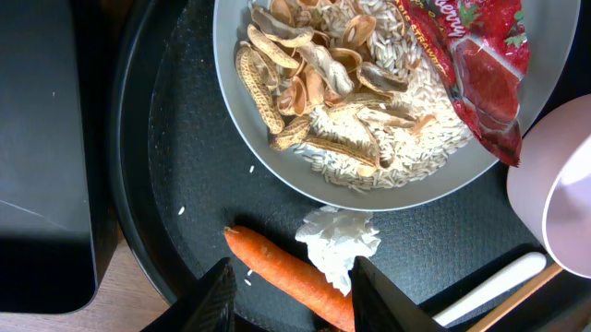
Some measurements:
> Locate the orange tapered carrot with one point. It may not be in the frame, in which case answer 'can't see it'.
<287, 267>
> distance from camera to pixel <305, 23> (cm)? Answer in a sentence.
I'd say 15.1 centimetres.
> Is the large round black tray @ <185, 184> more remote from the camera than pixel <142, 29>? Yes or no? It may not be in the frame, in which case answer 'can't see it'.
Yes.
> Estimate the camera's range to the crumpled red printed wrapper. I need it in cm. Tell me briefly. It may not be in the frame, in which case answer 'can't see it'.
Depth: 15.4 centimetres.
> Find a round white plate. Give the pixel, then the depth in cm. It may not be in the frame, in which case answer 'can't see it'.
<480, 165>, 18.3 centimetres
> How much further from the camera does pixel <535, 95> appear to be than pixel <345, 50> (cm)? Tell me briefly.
Roughly 2.4 centimetres farther from the camera.
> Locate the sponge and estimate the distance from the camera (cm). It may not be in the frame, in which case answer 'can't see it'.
can't see it
